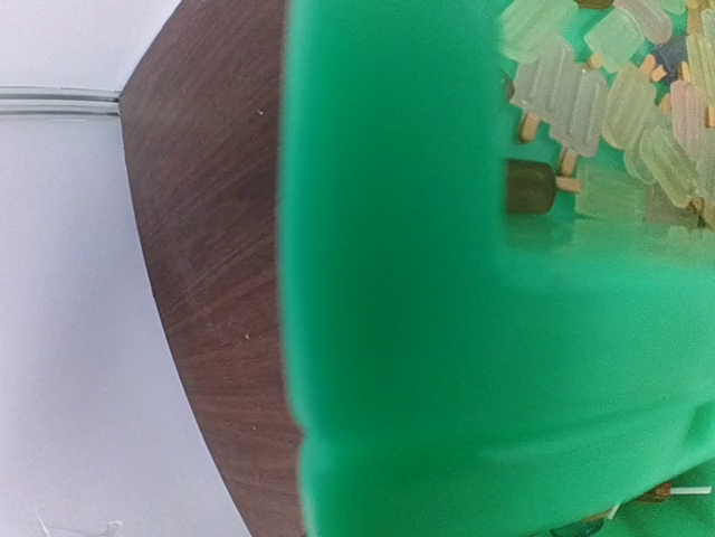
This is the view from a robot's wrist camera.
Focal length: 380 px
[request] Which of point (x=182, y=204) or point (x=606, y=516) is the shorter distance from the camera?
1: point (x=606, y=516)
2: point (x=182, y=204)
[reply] 1
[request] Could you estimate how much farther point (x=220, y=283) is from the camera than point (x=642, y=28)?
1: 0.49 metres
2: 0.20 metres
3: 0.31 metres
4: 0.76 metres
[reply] 2
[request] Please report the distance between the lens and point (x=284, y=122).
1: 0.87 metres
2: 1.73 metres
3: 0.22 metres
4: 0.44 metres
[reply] 3
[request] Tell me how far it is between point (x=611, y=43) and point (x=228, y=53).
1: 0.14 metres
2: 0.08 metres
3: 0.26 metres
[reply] 3
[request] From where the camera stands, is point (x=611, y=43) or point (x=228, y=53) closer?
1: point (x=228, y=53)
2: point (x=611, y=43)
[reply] 2
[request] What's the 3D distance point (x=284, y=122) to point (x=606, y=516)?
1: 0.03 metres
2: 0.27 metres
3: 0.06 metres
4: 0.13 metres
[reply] 2
